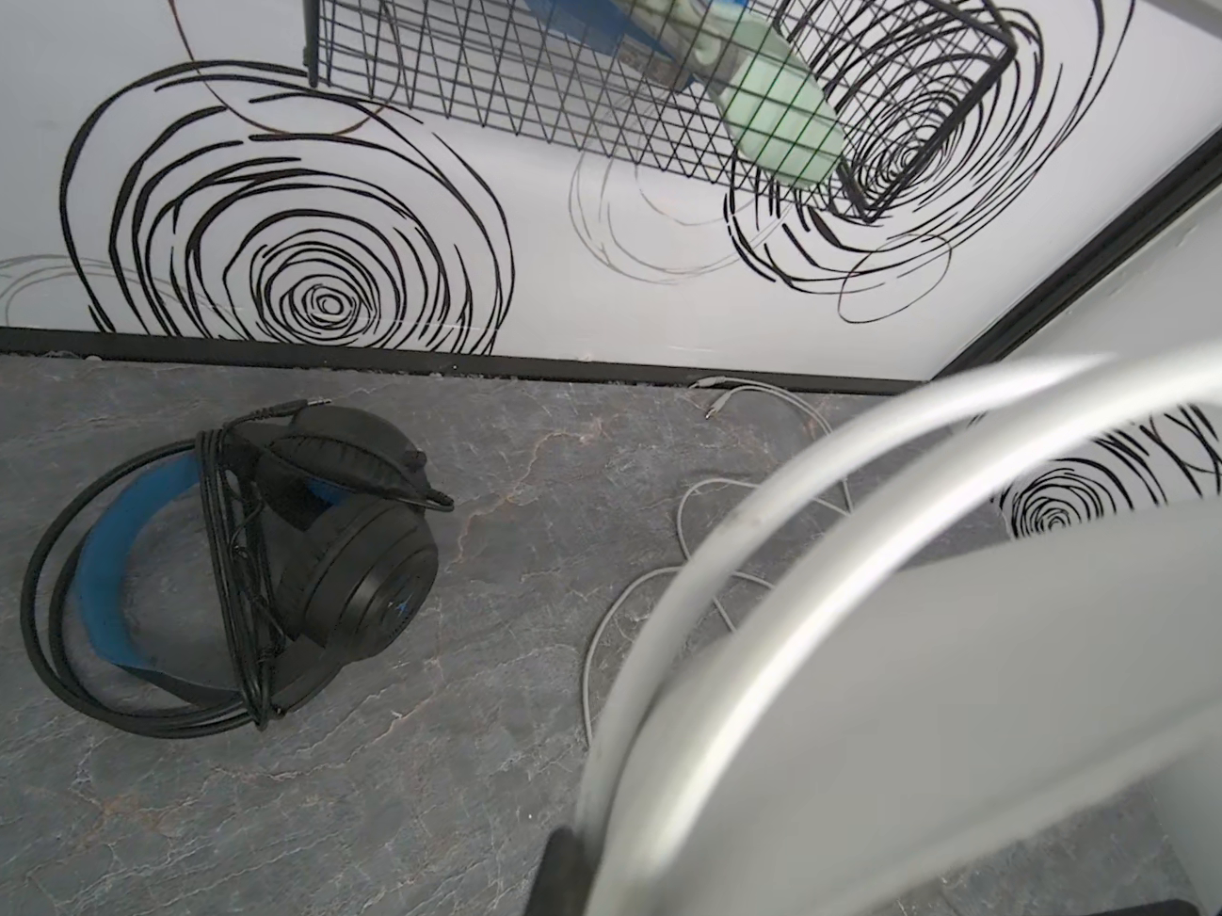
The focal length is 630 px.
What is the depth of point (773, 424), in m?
0.676
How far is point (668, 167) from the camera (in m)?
0.487
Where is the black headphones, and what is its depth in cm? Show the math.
Position in the image: (327, 468)
Edges: (161, 447), (310, 697)
Size in the image = √((310 - 161)² + (697 - 447)²) = 291 px
Actual size ≈ 17.9 cm
Distance from the camera = focal length × actual size / size in the image = 630 × 17.9 / 291 = 38.8 cm
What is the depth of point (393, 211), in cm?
47.5
